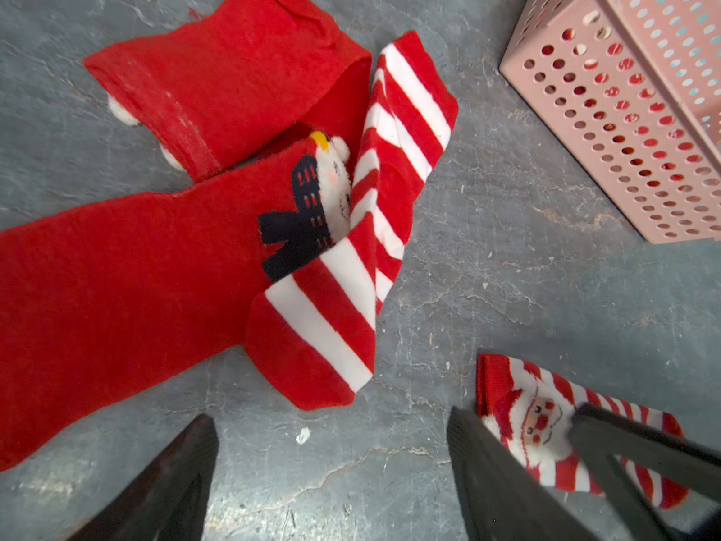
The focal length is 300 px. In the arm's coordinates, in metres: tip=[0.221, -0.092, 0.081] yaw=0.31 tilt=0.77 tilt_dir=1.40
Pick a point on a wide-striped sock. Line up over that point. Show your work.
Wide-striped sock: at (309, 336)
Going straight down, the gripper lands at: (277, 393)
Gap right in the picture ≈ 0.010 m
Gap up in the picture ≈ 0.026 m
Picture right, in the arm's axes = (cos(yaw), sin(yaw)) = (cos(0.31), sin(0.31)) = (0.952, 0.305)
Picture up, in the arm's axes = (-sin(yaw), cos(yaw)) = (-0.305, 0.952)
Move = gap right × picture right + gap up × picture up = 0.010 × (0.952, 0.305) + 0.026 × (-0.305, 0.952) = (0.002, 0.028) m
New position = tip + move = (0.221, -0.092) + (0.002, 0.028) = (0.223, -0.064) m
Length of the move = √(0.002² + 0.028²) = 0.028 m
Lined up before moving (within 0.02 m)? 0.028 ≥ 0.02, so no
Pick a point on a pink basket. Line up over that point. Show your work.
Pink basket: at (621, 107)
Going straight down, the gripper lands at: (277, 393)
Gap right in the picture ≈ 0.269 m
Gap up in the picture ≈ 0.194 m
Picture right, in the arm's axes = (cos(yaw), sin(yaw)) = (cos(0.31), sin(0.31)) = (0.952, 0.305)
Picture up, in the arm's axes = (-sin(yaw), cos(yaw)) = (-0.305, 0.952)
Move = gap right × picture right + gap up × picture up = 0.269 × (0.952, 0.305) + 0.194 × (-0.305, 0.952) = (0.197, 0.267) m
New position = tip + move = (0.221, -0.092) + (0.197, 0.267) = (0.418, 0.175) m
Length of the move = √(0.197² + 0.267²) = 0.332 m
Lined up before moving (within 0.02 m)? 0.332 ≥ 0.02, so no
